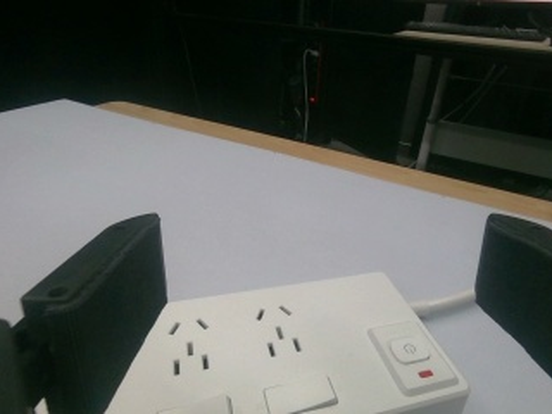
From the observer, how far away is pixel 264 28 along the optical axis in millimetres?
1172

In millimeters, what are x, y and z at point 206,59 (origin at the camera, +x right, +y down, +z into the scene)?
(-293, -620, 1573)

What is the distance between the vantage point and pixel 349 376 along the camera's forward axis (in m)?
0.171

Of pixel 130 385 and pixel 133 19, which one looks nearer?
pixel 130 385

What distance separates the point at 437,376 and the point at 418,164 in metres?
1.726

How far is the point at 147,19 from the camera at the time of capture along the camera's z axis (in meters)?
1.289

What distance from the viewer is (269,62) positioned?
1573mm

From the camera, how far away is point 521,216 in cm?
37.3

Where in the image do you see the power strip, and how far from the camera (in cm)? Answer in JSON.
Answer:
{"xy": [294, 354], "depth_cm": 18.0}

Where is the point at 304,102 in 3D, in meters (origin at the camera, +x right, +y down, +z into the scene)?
(0.158, -0.575, 2.064)

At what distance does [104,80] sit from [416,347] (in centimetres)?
125.8

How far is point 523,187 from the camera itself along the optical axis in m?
1.880

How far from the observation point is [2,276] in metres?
0.250

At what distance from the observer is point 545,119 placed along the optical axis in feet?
5.818

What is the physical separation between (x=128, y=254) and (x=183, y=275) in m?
0.197

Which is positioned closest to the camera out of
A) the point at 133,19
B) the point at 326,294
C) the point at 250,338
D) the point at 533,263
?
the point at 533,263

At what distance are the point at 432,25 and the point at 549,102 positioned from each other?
851mm

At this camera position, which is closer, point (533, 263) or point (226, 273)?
point (533, 263)
